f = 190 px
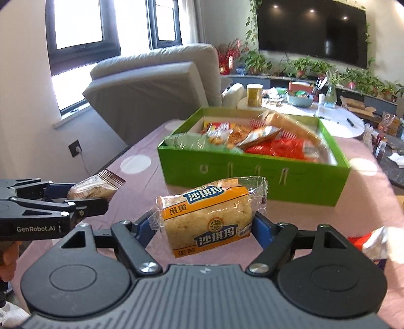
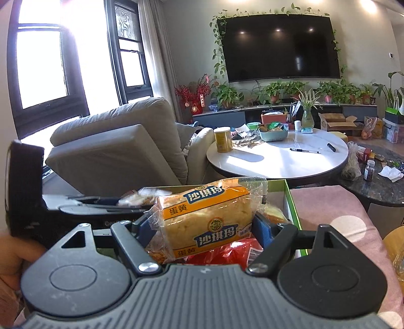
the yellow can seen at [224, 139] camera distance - 93.1 centimeters.
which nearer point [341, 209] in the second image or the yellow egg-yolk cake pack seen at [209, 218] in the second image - The yellow egg-yolk cake pack seen at [209, 218] in the second image.
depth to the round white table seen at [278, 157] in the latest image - 78.2 centimeters.
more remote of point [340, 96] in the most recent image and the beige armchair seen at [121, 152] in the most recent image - Point [340, 96] in the most recent image.
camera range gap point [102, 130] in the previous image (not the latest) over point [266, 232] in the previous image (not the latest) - 107.1 centimeters.
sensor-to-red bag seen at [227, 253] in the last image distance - 18.6 centimeters.
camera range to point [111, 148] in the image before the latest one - 128.4 centimeters.
